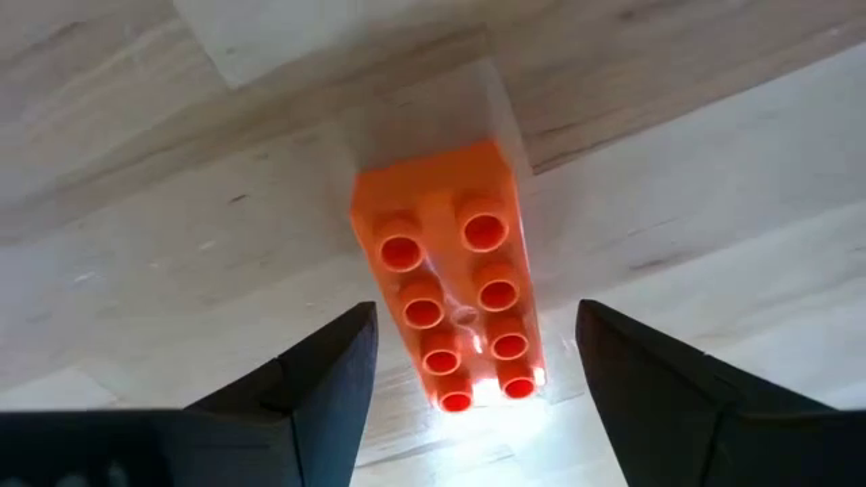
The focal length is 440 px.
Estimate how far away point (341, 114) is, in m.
0.091
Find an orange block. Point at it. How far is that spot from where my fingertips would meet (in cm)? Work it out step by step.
Where the fingertips would meet: pixel (483, 320), depth ≈ 10.9 cm
Orange block: pixel (435, 204), depth ≈ 8.4 cm
Forward = object depth − fingertip depth = 8.4 − 10.9 = -2.5 cm
Right of the fingertips ≈ -1.2 cm
Down from the fingertips ≈ -2.6 cm
Distance = √(forward² + right² + down²) = √((-2.5)² + (-1.2)² + (-2.6)²) = 3.8 cm
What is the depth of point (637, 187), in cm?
10.7
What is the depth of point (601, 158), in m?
0.102
